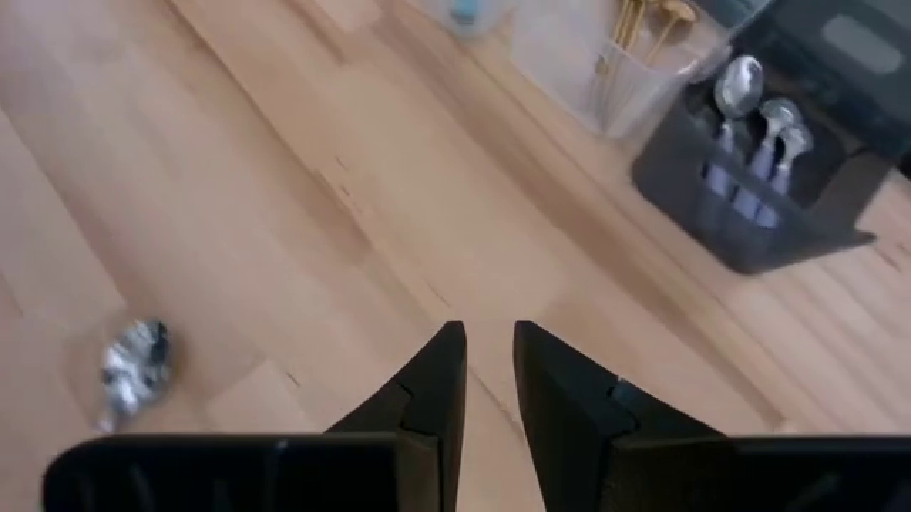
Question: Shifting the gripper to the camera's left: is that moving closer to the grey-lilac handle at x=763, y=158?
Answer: No.

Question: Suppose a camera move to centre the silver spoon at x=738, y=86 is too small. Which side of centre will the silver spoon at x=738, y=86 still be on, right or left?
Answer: Right.

